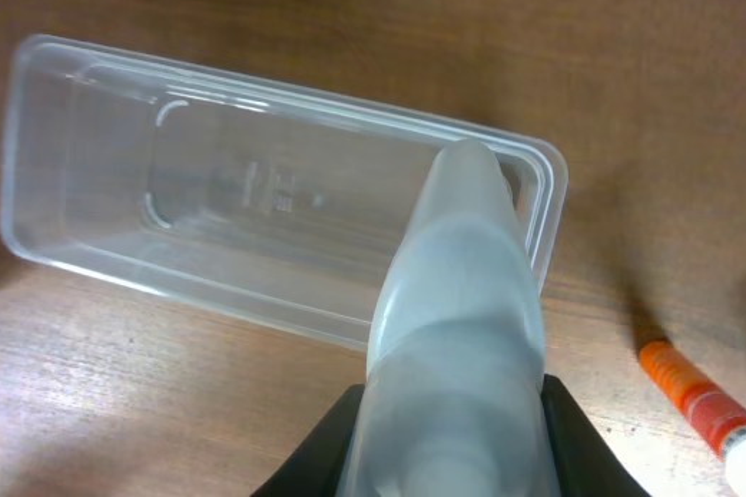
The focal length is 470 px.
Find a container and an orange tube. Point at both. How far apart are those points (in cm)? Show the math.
Container: pixel (211, 186), depth ~ 36.5 cm
Orange tube: pixel (710, 410), depth ~ 24.0 cm
Offset in the image plane ~ 34.4 cm
Depth offset = 36.5 - 24.0 = 12.5 cm
Straight-line distance = sqrt(offset in the image plane**2 + depth offset**2) = sqrt(34.4**2 + 12.5**2) = 36.6 cm
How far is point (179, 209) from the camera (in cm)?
37.1
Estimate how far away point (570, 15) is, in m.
0.322
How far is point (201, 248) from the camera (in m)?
0.373
